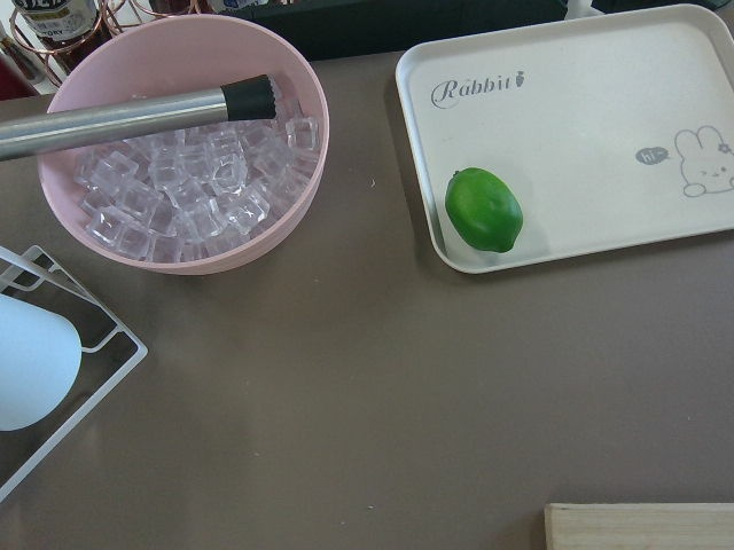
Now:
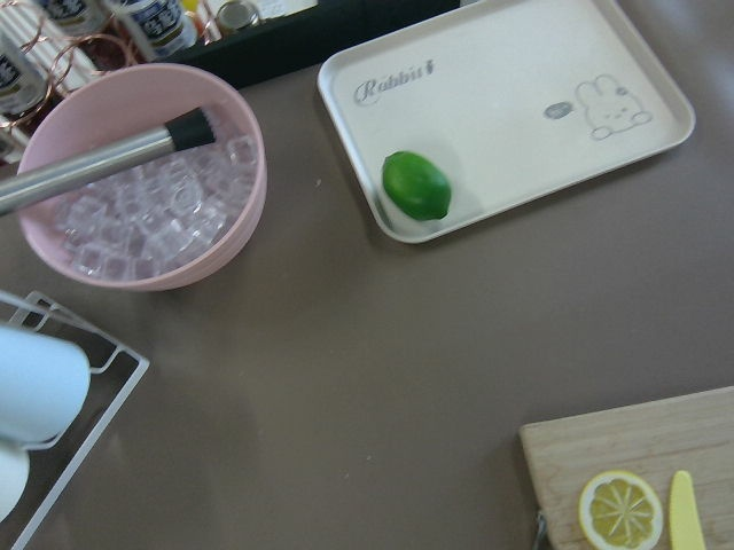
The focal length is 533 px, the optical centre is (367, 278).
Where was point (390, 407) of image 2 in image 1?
[408, 450]
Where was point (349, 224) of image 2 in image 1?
[398, 236]
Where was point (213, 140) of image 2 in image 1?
[273, 116]
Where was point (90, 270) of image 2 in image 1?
[104, 238]
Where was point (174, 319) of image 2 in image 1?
[188, 303]
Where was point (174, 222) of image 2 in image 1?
[211, 202]
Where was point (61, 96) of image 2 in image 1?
[110, 32]
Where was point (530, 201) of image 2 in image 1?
[603, 251]
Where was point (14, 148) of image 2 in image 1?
[46, 77]
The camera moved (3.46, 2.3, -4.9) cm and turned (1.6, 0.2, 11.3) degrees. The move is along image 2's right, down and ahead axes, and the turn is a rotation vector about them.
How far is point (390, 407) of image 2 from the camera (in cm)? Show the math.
Same point in image 1: (408, 450)
Lens distortion: small
Corrected for the turn = (408, 450) rotated by (-1.6, -0.2, -11.3) degrees = (441, 455)
Disparity in x = 441 − 390 = 51 px
Pixels from centre = 441 − 367 = 74 px
Depth = (focal length × move right − pixels from centre × move ahead) / disparity = (533 × 3.46 − 74 × (-4.9)) / 51 = (1844.18 − (-362.6)) / 51 = 2206.78 / 51 = 43.3 cm
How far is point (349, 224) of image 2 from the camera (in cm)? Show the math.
Same point in image 1: (398, 236)
Lens distortion: small
Corrected for the turn = (398, 236) rotated by (-1.6, -0.2, -11.3) degrees = (389, 246)
Disparity in x = 389 − 349 = 40 px
Pixels from centre = 389 − 367 = 22 px
Depth = (focal length × move right − pixels from centre × move ahead) / disparity = (533 × 3.46 − 22 × (-4.9)) / 40 = (1844.18 − (-107.8)) / 40 = 1951.98 / 40 = 48.8 cm
